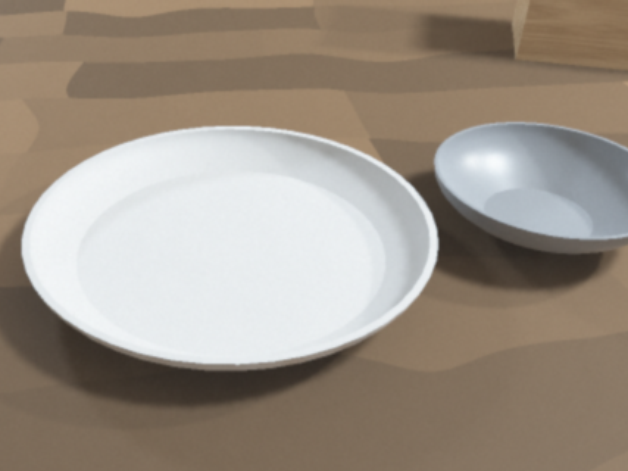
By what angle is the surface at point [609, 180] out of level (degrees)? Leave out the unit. 39
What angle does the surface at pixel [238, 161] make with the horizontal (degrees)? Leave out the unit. 31
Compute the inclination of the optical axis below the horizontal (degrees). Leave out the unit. 35
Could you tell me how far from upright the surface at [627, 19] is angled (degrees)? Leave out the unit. 0
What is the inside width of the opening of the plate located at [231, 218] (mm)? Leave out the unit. 136
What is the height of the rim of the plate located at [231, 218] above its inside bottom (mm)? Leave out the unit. 12
